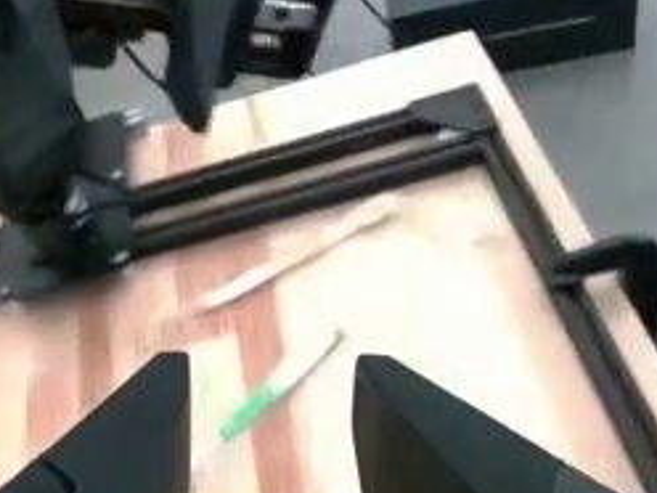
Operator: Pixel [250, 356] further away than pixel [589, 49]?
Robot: No.
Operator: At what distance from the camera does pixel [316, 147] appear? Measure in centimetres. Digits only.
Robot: 76.9
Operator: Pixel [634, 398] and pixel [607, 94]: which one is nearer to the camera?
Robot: pixel [634, 398]
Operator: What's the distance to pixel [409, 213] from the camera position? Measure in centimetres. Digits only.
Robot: 72.2
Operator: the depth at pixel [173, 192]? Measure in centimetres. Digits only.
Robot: 76.6
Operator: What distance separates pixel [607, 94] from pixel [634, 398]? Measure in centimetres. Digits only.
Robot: 164.7
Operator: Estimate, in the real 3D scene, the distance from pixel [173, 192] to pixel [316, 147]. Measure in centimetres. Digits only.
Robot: 13.4
